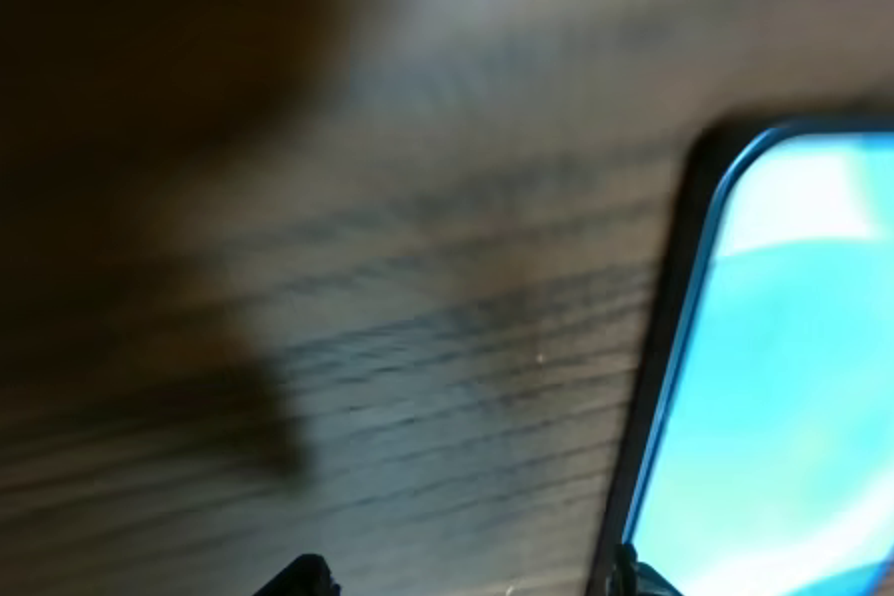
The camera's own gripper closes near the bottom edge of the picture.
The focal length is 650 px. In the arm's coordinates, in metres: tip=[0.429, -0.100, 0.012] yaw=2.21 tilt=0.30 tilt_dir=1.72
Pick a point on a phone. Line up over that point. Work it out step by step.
Phone: at (889, 239)
Going straight down, the gripper lands at: (439, 482)
Error right in the picture ≈ 0.070 m
Error up in the picture ≈ 0.043 m
Picture right, in the arm's axes = (cos(yaw), sin(yaw)) = (cos(2.21), sin(2.21)) = (-0.597, 0.803)
Picture up, in the arm's axes = (-sin(yaw), cos(yaw)) = (-0.803, -0.597)
Move = error right * picture right + error up * picture up = 0.070 * (-0.597, 0.803) + 0.043 * (-0.803, -0.597) = (-0.076, 0.031) m
Goal = tip + move = (0.429, -0.100) + (-0.076, 0.031) = (0.353, -0.069) m
Length of the move = sqrt((-0.076)^2 + 0.031^2) = 0.082 m
Lined up before moving (within 0.02 m)? 0.082 >= 0.02, so no
